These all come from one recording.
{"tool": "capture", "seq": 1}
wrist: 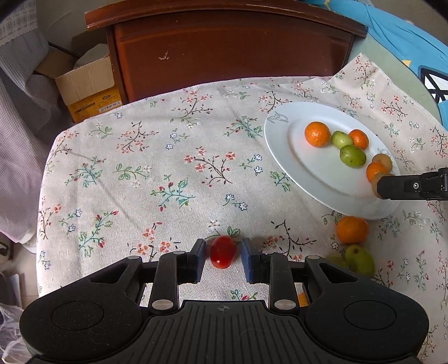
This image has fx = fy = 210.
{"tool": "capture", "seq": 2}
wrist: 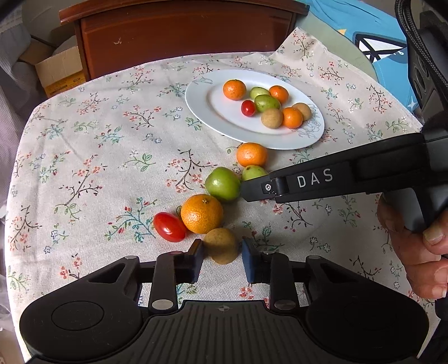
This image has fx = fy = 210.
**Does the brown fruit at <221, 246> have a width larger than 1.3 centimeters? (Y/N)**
Y.

